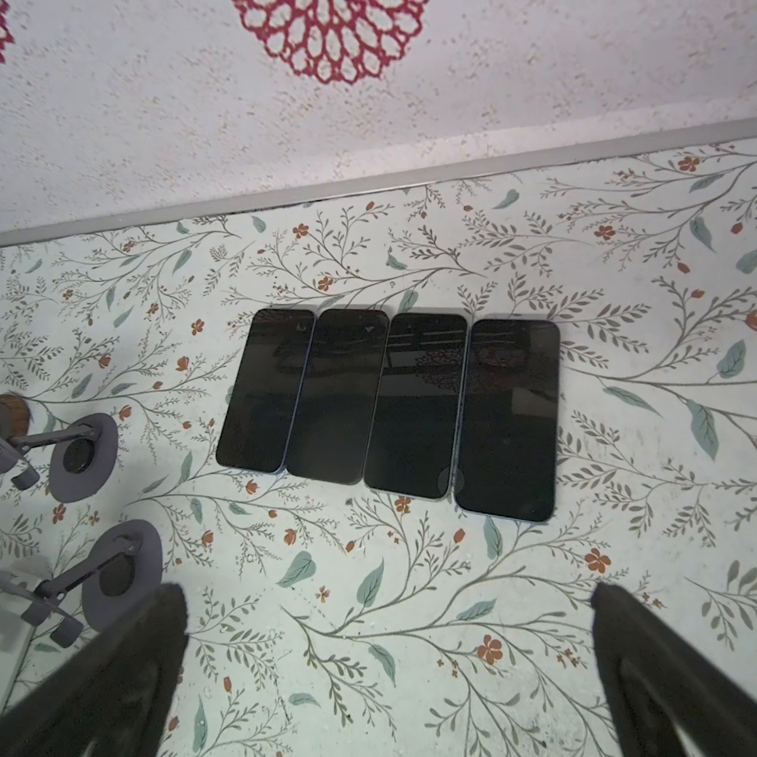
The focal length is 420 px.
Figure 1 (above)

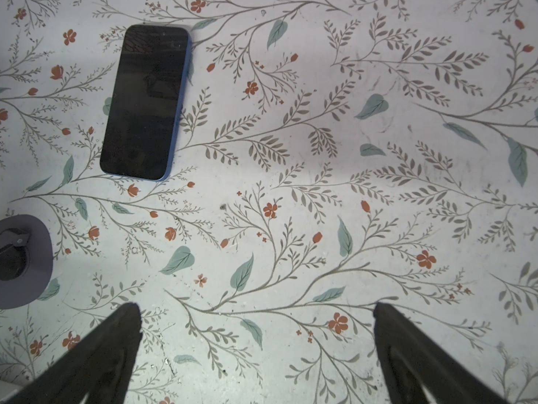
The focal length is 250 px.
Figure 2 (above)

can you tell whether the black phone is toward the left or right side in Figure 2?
Left
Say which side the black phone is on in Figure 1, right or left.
Right
